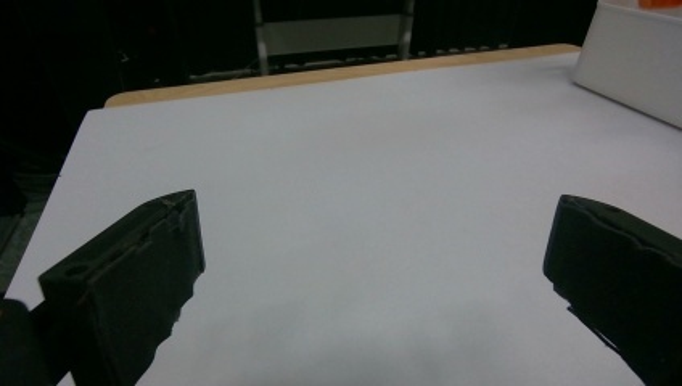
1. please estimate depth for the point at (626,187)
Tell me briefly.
Relative to the camera, the point at (626,187) sits at a depth of 279 millimetres.
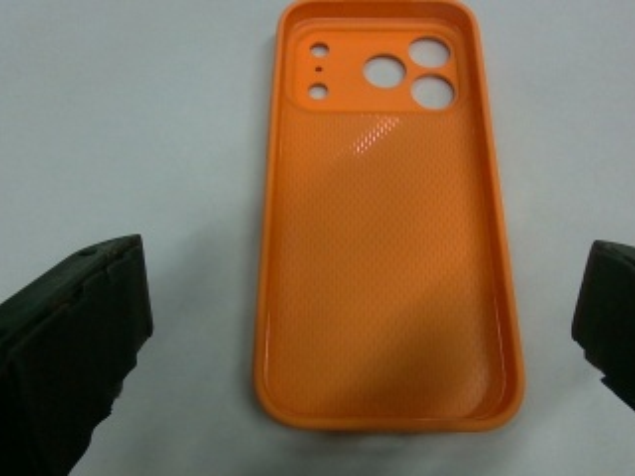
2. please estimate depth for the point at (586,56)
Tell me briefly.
Relative to the camera, the point at (586,56) sits at a depth of 168 millimetres.
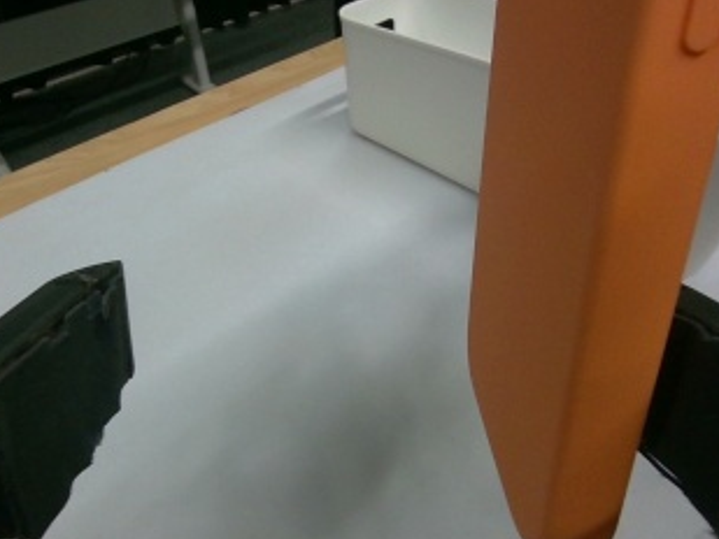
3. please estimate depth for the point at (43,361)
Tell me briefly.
Relative to the camera, the point at (43,361) sits at a depth of 64 millimetres.
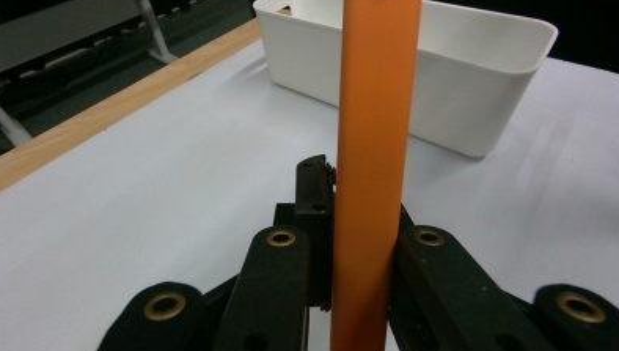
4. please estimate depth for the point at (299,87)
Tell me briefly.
Relative to the camera, the point at (299,87) sits at a depth of 390 millimetres.
